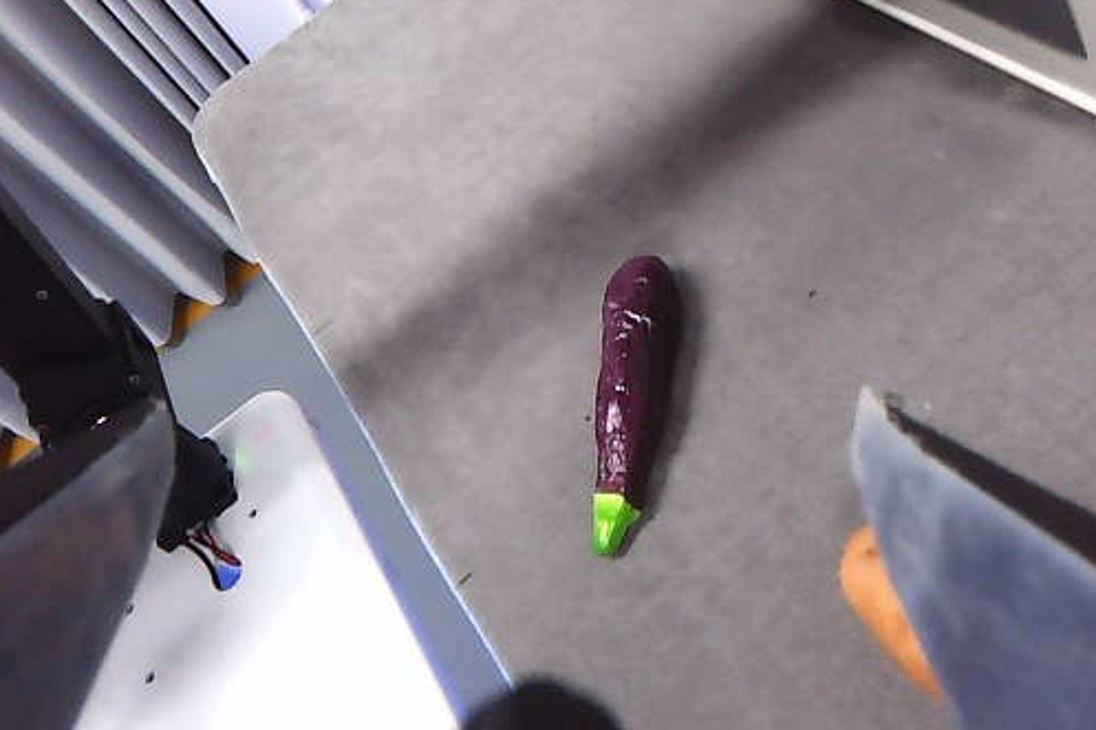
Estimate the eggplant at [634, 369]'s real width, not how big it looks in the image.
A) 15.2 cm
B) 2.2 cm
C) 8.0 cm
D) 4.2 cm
D)
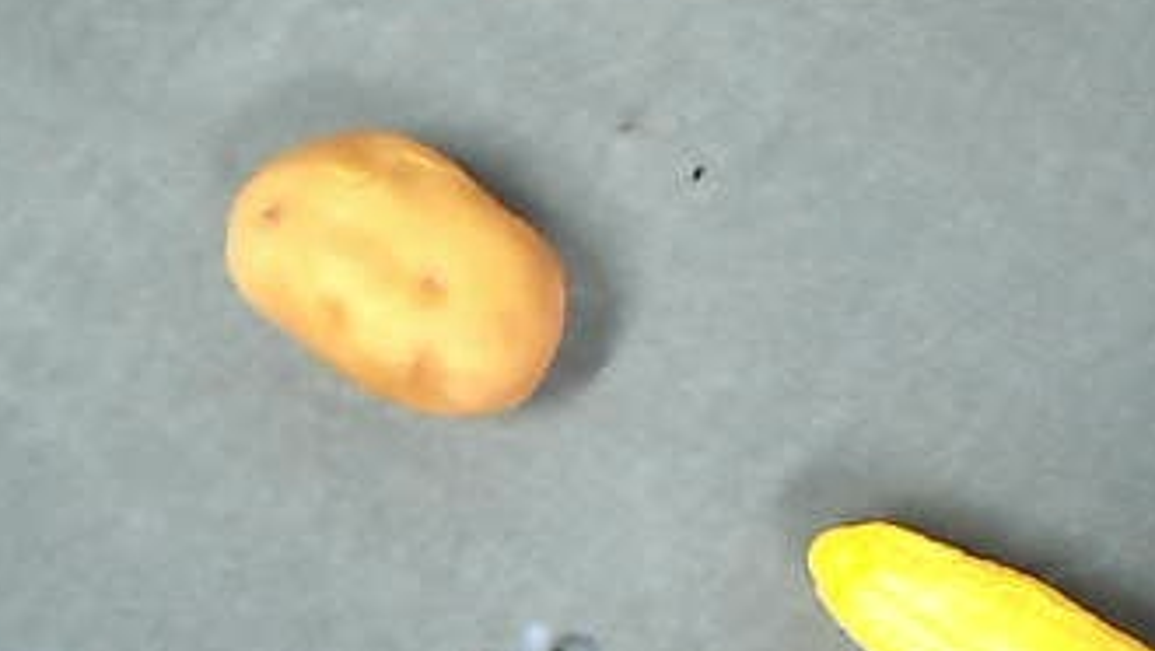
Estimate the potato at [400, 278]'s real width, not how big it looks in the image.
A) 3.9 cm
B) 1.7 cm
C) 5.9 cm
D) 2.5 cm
C)
